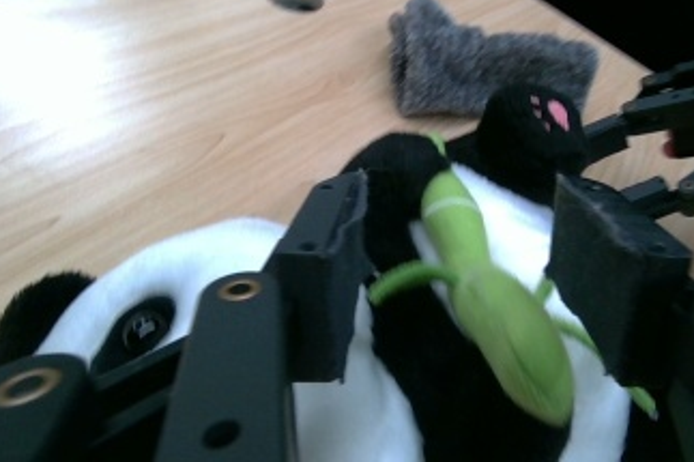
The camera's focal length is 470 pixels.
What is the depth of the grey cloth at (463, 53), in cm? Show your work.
True size ≈ 15.2 cm
Endpoints: (392, 56), (596, 50)
Size in the image = √((596 − 392)² + (56 − 50)²) = 204 px
Depth = focal length × true size / size in the image = 470 × 15.2 / 204 = 35.0 cm
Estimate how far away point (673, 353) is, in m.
0.073
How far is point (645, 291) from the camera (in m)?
0.073
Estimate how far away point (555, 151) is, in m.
0.254
